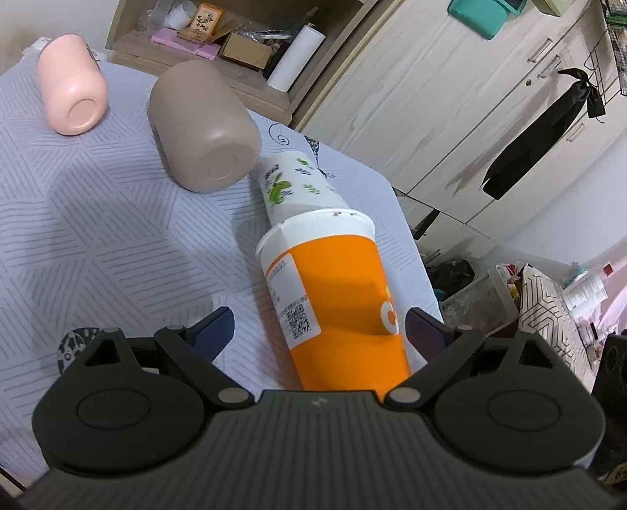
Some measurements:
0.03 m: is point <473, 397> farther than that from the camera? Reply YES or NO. YES
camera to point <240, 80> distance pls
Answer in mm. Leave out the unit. 574
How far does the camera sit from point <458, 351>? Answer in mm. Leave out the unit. 77
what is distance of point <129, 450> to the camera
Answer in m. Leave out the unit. 0.036
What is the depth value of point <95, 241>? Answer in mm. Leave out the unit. 148
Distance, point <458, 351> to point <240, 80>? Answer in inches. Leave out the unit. 26.5
